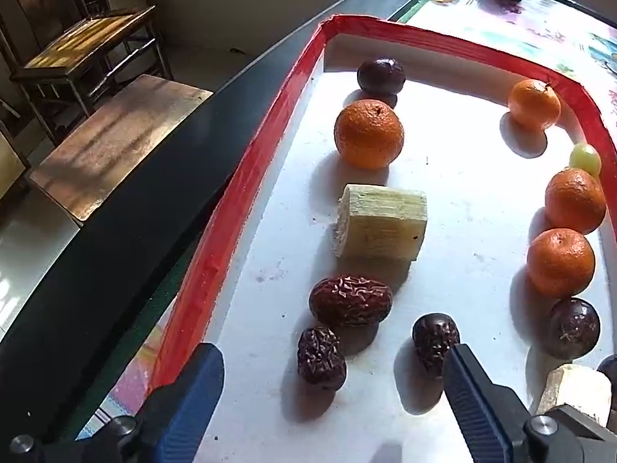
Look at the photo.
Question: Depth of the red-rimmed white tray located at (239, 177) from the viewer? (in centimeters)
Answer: Approx. 16 cm.

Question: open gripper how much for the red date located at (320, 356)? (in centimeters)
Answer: Approx. 2 cm.

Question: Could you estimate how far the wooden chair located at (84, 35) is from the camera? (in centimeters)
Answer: Approx. 93 cm.

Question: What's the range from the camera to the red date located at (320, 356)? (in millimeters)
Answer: Approx. 135 mm.

